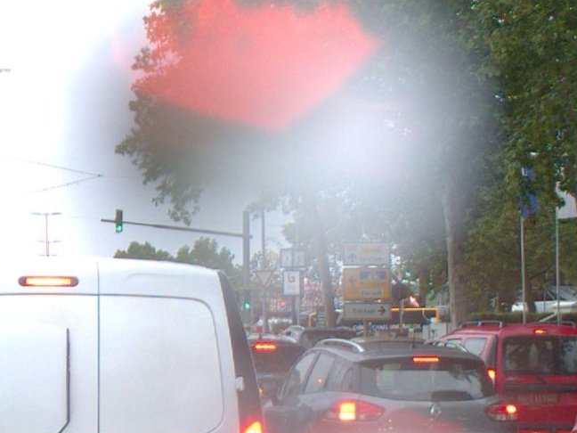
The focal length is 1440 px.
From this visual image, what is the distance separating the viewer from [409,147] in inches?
1315

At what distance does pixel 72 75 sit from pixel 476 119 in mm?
24636

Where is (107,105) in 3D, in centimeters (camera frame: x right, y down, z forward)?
(-69, -41, 552)

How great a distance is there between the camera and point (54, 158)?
5442 millimetres

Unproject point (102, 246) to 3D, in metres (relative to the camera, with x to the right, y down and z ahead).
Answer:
(-0.71, 0.11, 5.52)

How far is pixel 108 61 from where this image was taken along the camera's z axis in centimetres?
550

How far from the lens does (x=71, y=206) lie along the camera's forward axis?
5.43 m

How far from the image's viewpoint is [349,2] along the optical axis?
18.0 meters

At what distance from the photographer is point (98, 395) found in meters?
5.40

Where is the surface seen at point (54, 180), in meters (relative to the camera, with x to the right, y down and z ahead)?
(-0.88, -0.13, 5.42)

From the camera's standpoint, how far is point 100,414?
17.7 feet

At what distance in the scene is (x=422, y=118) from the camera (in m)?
34.7

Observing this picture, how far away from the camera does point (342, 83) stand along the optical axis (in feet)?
118
